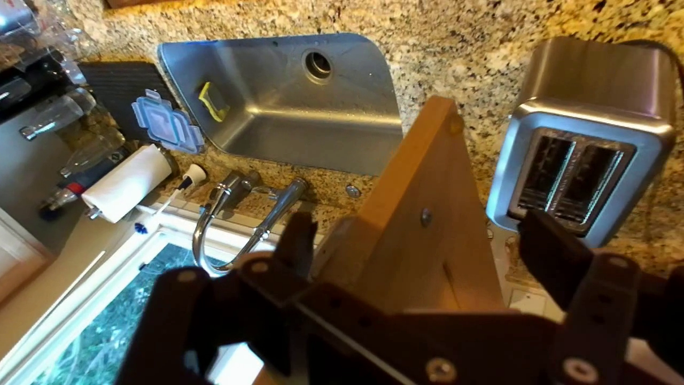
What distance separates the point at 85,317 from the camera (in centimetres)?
128.5

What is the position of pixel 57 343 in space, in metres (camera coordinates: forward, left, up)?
(1.234, 0.902, -0.471)

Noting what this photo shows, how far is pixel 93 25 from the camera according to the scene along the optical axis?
1.190m

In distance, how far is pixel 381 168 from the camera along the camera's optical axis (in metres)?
1.088

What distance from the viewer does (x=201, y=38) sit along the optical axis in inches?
40.10

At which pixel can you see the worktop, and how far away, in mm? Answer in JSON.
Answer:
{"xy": [465, 64], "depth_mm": 724}

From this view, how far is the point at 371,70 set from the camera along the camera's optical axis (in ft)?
3.739

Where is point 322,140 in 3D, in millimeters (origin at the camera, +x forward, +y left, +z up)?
(1265, 72, 172)

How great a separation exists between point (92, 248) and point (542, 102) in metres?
1.494

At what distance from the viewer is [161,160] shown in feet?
4.844

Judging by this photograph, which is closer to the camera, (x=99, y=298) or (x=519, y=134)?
(x=519, y=134)

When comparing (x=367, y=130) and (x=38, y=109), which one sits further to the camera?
(x=38, y=109)

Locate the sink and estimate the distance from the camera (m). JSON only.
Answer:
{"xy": [320, 107], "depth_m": 1.344}

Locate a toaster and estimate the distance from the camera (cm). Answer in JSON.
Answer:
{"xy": [588, 118], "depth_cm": 48.5}

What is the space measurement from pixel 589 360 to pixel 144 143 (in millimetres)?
1659

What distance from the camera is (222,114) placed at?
1.386m

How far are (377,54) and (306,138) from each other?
36.2cm

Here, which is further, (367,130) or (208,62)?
(208,62)

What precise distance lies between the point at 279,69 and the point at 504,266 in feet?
3.076

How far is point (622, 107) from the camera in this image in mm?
481
